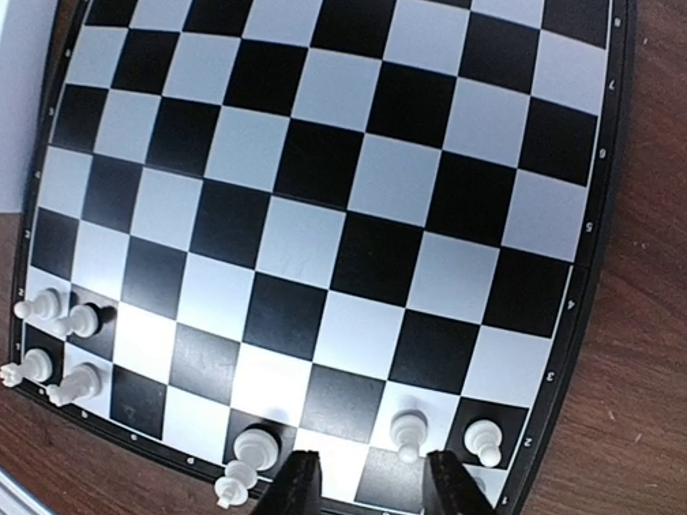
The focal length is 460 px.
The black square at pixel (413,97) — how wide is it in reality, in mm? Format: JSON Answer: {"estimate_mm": 30}
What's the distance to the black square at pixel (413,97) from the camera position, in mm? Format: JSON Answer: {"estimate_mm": 182}
